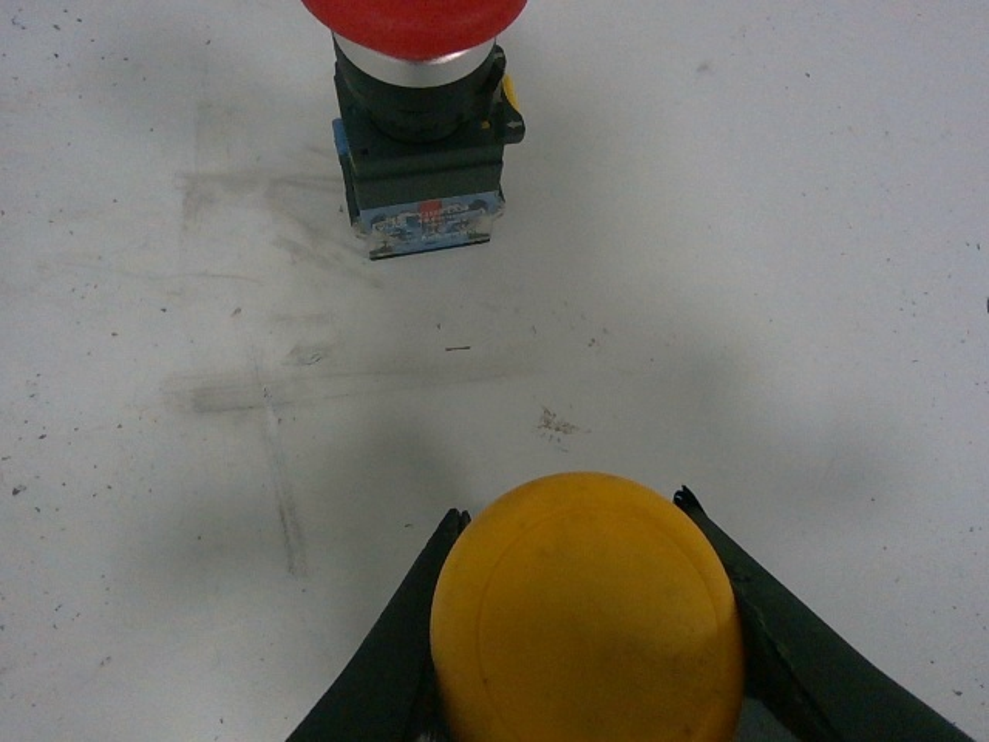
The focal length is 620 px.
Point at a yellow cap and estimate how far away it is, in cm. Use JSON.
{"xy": [584, 617], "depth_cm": 6.9}
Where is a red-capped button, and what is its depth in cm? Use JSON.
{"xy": [407, 30], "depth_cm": 9.1}
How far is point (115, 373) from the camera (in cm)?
14.3
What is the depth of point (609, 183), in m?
0.170
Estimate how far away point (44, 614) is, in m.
0.129
